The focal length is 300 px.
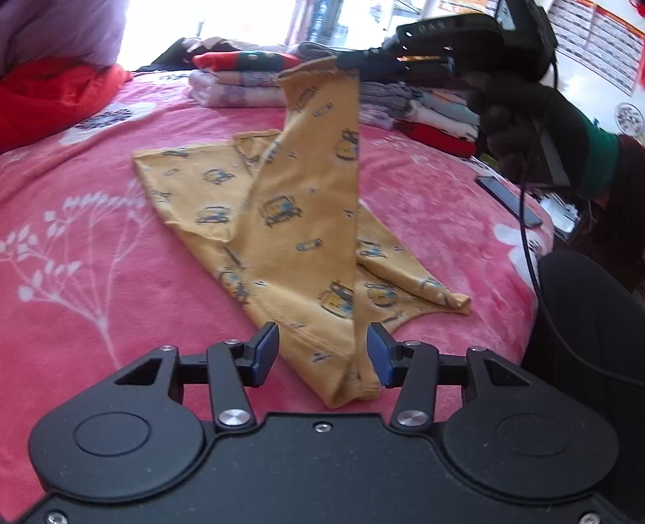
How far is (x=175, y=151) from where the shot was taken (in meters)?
0.32

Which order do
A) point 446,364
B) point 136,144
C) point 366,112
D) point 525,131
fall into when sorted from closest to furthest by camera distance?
1. point 446,364
2. point 525,131
3. point 136,144
4. point 366,112

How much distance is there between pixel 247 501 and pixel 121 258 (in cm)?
22.3

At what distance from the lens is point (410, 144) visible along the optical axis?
0.59 metres

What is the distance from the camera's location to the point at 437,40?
0.565ft

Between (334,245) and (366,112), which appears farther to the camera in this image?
(366,112)

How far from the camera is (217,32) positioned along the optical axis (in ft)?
8.14

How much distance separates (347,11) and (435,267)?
226.9 cm

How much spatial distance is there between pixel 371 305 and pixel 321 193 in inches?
3.76

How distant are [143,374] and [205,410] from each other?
0.08 meters

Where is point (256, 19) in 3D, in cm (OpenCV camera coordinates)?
(-75.5, -269.9, 249.2)

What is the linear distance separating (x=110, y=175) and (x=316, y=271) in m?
0.26

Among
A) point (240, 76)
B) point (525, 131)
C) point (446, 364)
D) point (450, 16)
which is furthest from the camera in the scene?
point (240, 76)

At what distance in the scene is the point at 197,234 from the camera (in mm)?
228

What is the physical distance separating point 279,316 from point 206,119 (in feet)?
1.30

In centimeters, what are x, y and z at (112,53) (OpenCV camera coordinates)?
(-46.2, -45.2, 41.1)

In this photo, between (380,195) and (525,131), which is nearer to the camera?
(525,131)

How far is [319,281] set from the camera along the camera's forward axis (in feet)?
0.67

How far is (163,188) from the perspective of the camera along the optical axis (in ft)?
0.88

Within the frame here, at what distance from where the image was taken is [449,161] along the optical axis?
599 millimetres

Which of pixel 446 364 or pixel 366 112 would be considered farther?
pixel 366 112

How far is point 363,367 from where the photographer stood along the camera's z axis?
18.5 centimetres

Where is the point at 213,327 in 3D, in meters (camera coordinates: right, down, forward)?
(-0.072, 0.044, 0.183)
